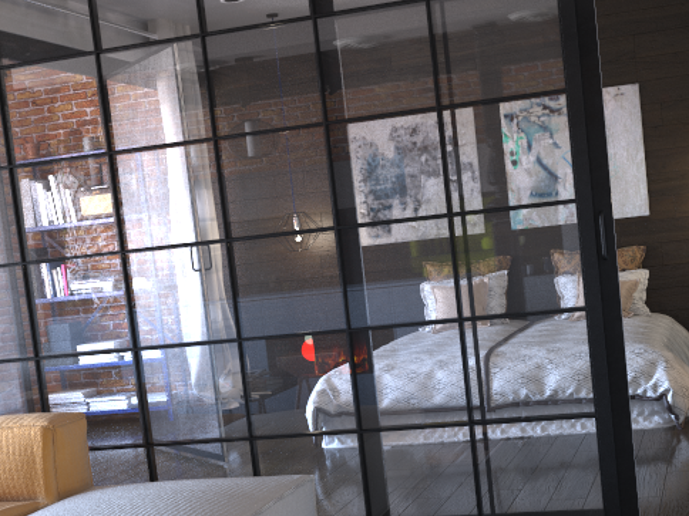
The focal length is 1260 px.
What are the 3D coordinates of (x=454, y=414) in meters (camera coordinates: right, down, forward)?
(0.40, 0.56, 4.51)

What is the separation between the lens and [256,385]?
472cm

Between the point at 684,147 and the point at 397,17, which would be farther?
the point at 684,147

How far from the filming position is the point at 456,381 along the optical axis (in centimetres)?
451

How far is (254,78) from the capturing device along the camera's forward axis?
4674 mm

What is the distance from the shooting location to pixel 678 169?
8.34 meters

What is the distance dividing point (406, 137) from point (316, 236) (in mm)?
486

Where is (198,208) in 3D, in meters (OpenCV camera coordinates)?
(-0.54, -0.18, 4.76)

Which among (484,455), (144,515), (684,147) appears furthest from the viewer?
(684,147)

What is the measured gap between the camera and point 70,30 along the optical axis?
4.87m

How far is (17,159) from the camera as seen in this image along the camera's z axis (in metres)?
4.96

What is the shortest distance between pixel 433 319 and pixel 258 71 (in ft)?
3.62

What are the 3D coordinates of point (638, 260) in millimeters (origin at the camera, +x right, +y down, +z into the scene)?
(1951, 20, 8378)

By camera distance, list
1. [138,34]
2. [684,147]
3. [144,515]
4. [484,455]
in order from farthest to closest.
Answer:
[684,147], [138,34], [484,455], [144,515]

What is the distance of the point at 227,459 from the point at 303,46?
1.56 m

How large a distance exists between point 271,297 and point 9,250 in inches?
43.1

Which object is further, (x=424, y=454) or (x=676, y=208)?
(x=676, y=208)

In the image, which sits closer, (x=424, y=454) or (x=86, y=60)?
(x=424, y=454)

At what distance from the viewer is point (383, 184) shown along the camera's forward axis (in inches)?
179

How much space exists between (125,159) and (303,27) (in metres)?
0.84

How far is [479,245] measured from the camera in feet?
14.7

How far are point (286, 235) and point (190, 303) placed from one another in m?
0.47

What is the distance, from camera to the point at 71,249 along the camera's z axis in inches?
193
